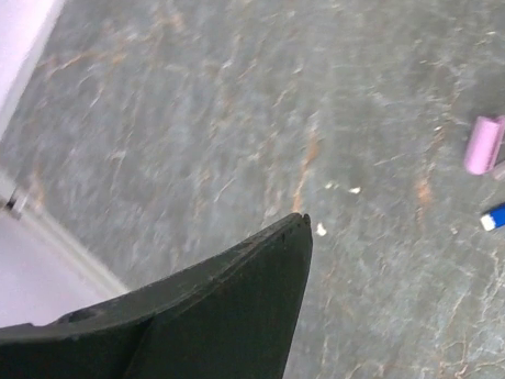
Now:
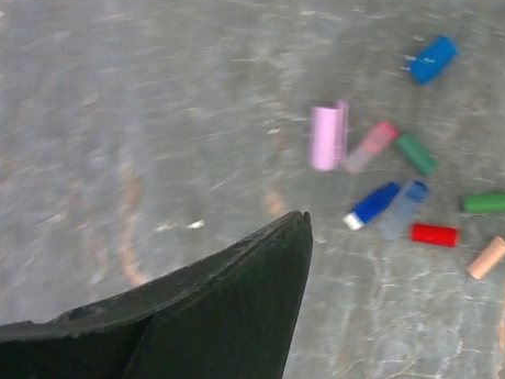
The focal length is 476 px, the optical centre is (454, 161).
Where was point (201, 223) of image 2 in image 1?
[359, 190]
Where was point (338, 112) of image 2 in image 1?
[499, 126]
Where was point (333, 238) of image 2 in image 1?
[464, 232]
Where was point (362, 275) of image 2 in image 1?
[482, 270]
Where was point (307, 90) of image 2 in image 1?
[474, 100]
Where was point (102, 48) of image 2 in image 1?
[318, 30]
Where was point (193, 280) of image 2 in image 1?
on the gripper
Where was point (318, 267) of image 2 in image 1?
[445, 253]
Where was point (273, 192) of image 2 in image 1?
[424, 180]
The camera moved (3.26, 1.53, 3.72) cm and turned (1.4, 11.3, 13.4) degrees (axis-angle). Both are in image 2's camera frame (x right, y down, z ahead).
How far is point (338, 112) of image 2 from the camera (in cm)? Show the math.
Same point in image 1: (499, 126)
Lens distortion: small
With the camera's turn undone = (499, 126) rotated by (-1.4, -11.3, -13.4) degrees = (398, 139)
Parallax in x = 398 - 338 = 60 px
Pixels from centre = 398 - 454 = -56 px
Depth = (focal length × move right - pixels from centre × move ahead) / parallax = (476 × 3.26 - (-56) × 3.72) / 60 = (1551.76 - (-208.32)) / 60 = 1760.08 / 60 = 29.3 cm
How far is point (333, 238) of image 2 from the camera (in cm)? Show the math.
Same point in image 1: (464, 232)
Lens distortion: small
With the camera's turn undone = (464, 232) rotated by (-1.4, -11.3, -13.4) degrees = (388, 252)
Parallax in x = 388 - 333 = 55 px
Pixels from centre = 388 - 454 = -66 px
Depth = (focal length × move right - pixels from centre × move ahead) / parallax = (476 × 3.26 - (-66) × 3.72) / 55 = (1551.76 - (-245.52)) / 55 = 1797.28 / 55 = 32.7 cm
